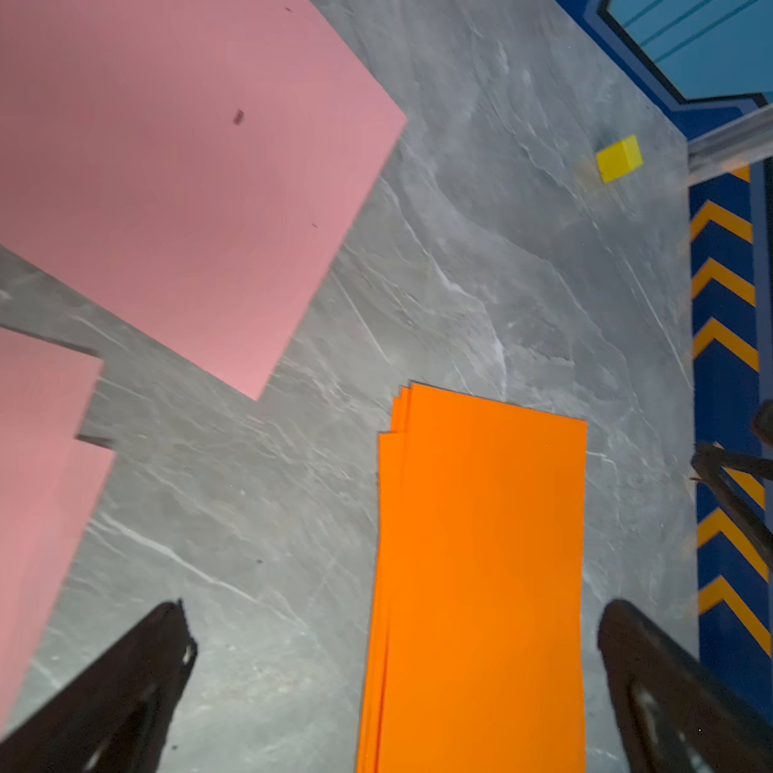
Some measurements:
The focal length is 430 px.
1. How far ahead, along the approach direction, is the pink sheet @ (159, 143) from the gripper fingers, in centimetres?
17.0 centimetres or so.
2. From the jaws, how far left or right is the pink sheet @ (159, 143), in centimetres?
Maybe 11.3 centimetres to the left.
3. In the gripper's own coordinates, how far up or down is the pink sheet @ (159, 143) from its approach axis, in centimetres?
Jog 8.9 centimetres up.
